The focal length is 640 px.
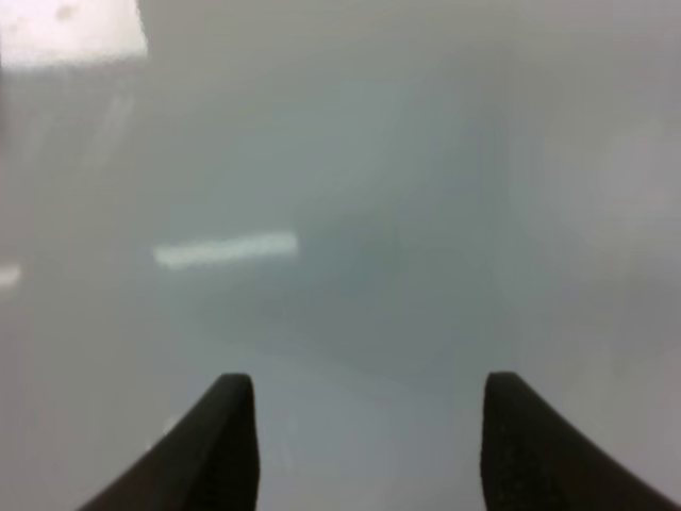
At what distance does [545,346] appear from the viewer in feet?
2.912

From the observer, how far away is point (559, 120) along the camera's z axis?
2.774ft

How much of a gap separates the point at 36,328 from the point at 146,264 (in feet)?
0.546

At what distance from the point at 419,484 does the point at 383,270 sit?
0.309 metres

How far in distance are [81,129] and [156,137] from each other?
0.094 metres

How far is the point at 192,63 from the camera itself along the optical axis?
0.816 meters

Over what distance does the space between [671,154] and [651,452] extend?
0.417 m

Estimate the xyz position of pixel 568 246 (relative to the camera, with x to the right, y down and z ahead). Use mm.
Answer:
(311, -18, 870)

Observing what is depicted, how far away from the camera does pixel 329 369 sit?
87.6 centimetres

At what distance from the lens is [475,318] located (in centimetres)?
87.7

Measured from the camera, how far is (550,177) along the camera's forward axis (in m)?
0.855

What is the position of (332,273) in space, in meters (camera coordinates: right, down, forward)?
(-0.008, 0.018, 0.858)

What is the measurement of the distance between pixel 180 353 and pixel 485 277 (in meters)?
0.424

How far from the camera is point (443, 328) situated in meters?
0.876

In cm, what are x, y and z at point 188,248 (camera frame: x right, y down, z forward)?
(-19.7, -1.5, 84.4)

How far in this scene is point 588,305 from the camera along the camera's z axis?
88.2 cm

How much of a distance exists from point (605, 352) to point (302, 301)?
42.5 centimetres

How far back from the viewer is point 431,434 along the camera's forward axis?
89.7 centimetres
